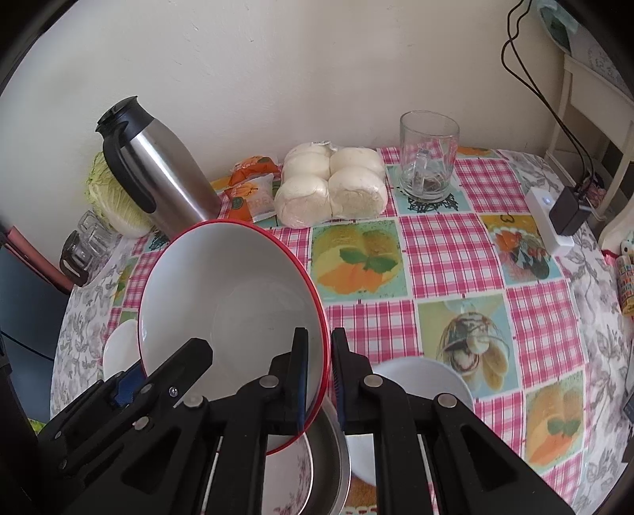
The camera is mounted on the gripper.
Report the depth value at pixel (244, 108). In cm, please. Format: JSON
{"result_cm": 36.6}
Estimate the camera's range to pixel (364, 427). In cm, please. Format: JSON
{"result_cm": 6.6}
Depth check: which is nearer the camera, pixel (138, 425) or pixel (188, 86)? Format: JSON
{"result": "pixel (138, 425)"}
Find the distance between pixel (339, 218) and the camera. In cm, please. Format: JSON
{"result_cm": 33.1}
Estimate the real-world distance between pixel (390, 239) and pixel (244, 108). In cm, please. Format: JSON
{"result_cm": 35.8}
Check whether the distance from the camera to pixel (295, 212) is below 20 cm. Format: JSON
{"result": false}
